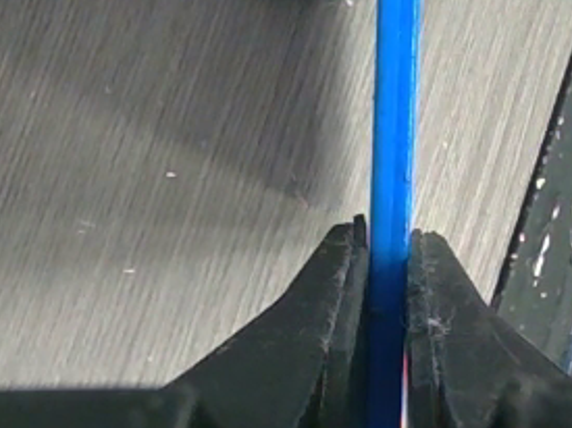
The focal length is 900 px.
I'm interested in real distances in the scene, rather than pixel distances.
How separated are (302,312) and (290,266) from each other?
24.2 centimetres

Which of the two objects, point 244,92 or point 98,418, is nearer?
point 98,418

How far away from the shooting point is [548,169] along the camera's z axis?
1.364ft

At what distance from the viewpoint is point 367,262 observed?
4.90 inches

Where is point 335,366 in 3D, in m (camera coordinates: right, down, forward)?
(0.005, 0.015, 0.089)

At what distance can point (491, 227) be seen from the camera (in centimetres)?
40.2

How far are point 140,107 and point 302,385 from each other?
230 millimetres

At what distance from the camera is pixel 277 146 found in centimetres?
33.3

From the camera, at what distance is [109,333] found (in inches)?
12.31

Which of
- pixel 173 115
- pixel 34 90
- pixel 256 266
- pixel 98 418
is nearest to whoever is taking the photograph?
pixel 98 418

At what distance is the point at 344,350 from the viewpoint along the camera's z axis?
0.311 feet

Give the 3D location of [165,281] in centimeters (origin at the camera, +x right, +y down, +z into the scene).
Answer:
(-4.0, 2.3, 32.0)

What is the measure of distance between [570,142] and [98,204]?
0.762 feet

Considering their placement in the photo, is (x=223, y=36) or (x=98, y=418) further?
(x=223, y=36)

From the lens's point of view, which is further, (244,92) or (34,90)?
(244,92)

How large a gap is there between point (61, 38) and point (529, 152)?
221 millimetres

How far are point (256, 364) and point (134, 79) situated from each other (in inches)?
8.74

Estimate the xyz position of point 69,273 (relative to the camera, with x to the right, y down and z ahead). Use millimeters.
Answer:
(-68, 18, 301)

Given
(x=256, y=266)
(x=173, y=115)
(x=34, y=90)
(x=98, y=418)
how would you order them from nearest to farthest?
(x=98, y=418) → (x=34, y=90) → (x=173, y=115) → (x=256, y=266)

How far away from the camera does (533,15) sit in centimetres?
39.2

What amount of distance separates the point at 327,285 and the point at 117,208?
20.0 cm

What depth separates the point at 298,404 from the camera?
0.078 metres

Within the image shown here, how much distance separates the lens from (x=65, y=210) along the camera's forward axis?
0.296 metres
